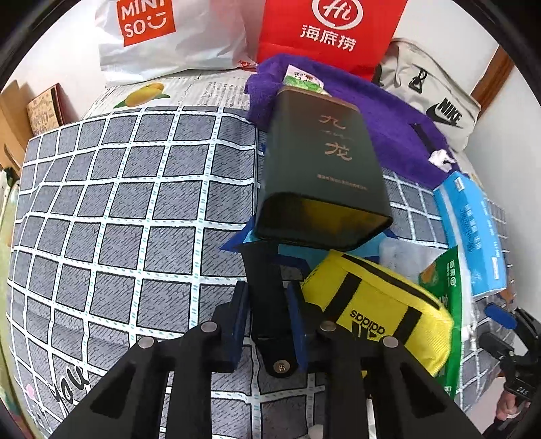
Straight-line distance, the surface at [180, 315] to the surface at [124, 253]: 0.064 m.
The distance from the camera to the surface at [316, 244] is 0.152 m.
The depth of the surface at [124, 253] is 0.127 m.
Of the surface at [183, 148] and the surface at [384, 344], nearest the camera position is the surface at [384, 344].
The image puts the surface at [180, 315] at a depth of 0.117 m.
Measured from the camera, the surface at [205, 242] is 0.140 m away.
The distance of the surface at [316, 244] from the surface at [183, 148] is about 0.141 m.
Seen from the camera, the surface at [297, 324] lies at a depth of 0.083 m.
